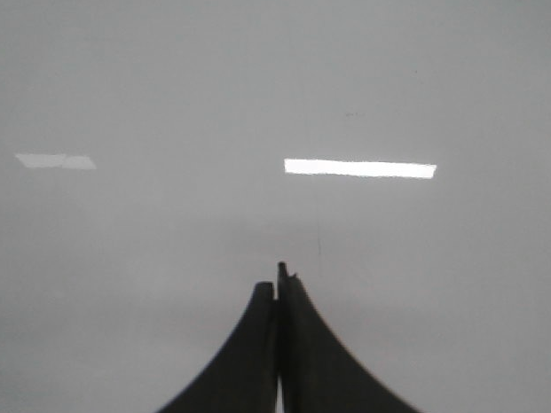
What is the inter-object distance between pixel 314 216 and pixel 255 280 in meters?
0.063

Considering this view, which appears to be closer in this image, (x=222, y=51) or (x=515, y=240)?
(x=515, y=240)

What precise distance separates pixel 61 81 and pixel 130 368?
8.84 inches

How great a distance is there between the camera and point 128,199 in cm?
33.1

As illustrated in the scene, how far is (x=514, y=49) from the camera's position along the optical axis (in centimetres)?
30.1

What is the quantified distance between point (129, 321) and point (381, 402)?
300 mm

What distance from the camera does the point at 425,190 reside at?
0.307 meters

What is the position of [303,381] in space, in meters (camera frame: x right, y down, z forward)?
(0.004, 0.028, 0.072)

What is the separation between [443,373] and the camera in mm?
306

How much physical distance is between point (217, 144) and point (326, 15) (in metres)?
0.122

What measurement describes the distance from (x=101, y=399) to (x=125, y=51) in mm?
263

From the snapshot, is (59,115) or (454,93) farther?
(59,115)

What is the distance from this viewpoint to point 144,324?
0.330 metres

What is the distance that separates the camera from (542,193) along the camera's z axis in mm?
300

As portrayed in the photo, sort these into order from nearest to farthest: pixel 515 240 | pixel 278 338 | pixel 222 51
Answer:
pixel 278 338, pixel 515 240, pixel 222 51

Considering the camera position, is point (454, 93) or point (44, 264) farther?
point (44, 264)

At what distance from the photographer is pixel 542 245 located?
300 mm

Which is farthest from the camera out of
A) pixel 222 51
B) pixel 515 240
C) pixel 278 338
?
pixel 222 51

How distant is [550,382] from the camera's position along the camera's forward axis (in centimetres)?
30.0

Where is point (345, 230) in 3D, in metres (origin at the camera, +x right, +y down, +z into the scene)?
(0.050, 0.017, 0.313)

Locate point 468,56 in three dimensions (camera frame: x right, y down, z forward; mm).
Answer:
(134, -105, 304)

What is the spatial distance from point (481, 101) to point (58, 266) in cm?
33.2

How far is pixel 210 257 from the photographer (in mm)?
324
